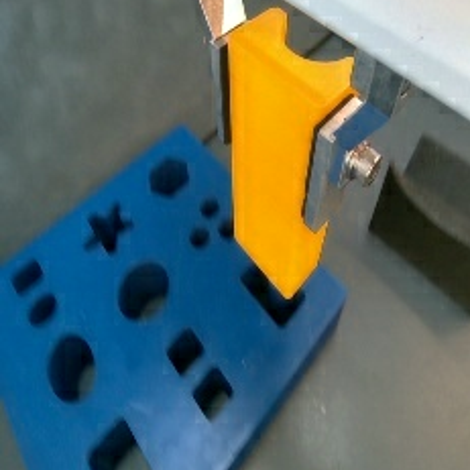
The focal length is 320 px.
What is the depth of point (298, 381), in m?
0.270
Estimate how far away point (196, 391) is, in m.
0.234
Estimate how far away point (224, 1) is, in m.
0.121
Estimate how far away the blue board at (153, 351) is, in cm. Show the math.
Real size ≈ 23.2 cm
Edges: (40, 238), (249, 447)
Size in the image = √((249 - 40)² + (447 - 238)²) = 296 px
Depth = focal length · real size / size in the image = 320 · 23.2 / 296 = 25.1 cm
